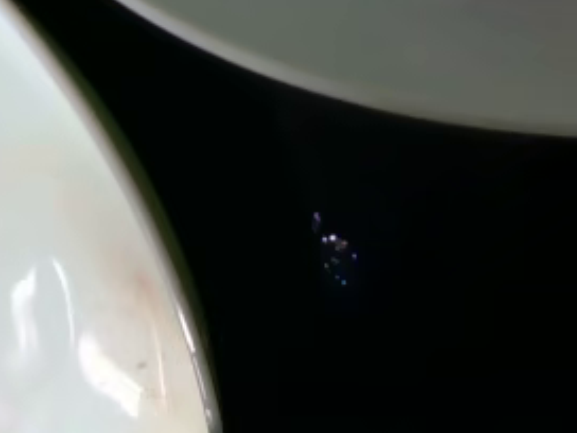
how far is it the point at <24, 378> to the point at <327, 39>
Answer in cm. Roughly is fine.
about 7 centimeters
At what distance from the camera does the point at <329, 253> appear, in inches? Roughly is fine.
about 4 inches
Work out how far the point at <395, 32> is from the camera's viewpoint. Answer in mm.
about 79 millimeters
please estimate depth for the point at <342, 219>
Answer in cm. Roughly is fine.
about 9 centimeters
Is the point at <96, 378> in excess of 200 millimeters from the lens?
no
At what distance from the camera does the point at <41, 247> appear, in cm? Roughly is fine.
about 10 centimeters
